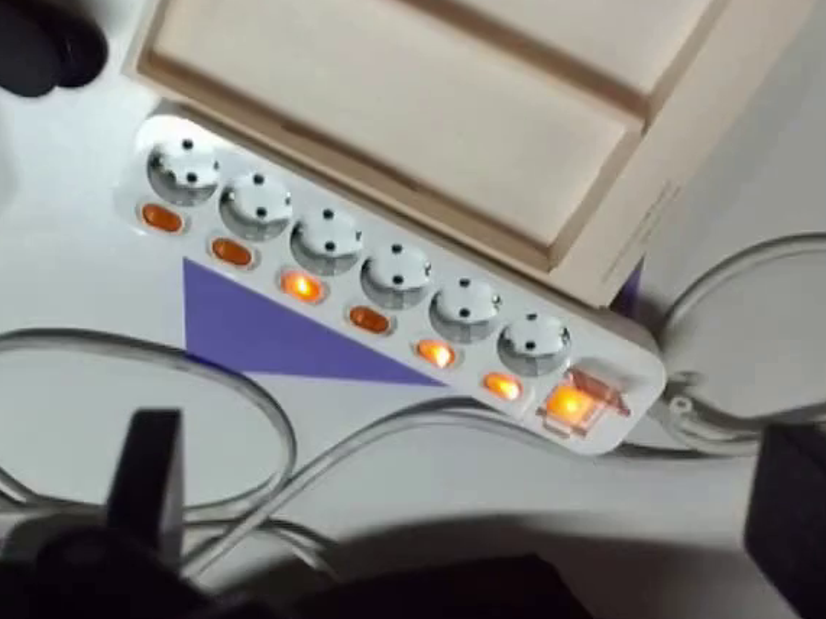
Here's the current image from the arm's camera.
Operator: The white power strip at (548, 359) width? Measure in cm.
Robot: 7.1 cm
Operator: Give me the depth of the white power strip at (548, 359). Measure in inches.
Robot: 23.0 in
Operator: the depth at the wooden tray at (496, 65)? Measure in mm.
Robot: 540 mm
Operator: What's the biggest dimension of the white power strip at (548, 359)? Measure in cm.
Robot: 30.9 cm
